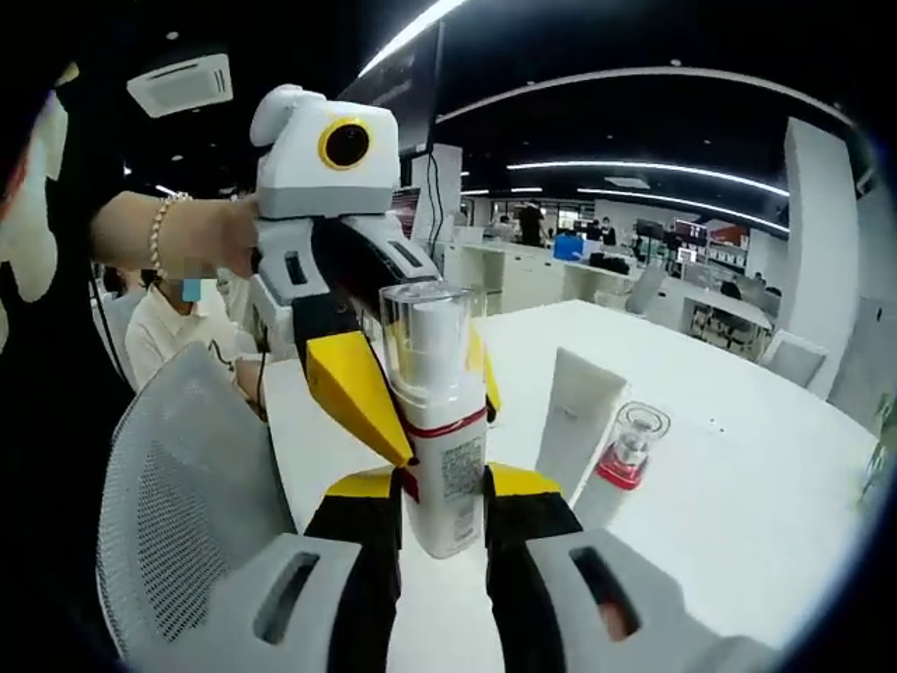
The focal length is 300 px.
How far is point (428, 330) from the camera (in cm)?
8.2
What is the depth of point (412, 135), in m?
0.515
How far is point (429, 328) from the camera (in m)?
0.081
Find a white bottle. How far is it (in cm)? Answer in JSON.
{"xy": [435, 370], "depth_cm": 8.5}
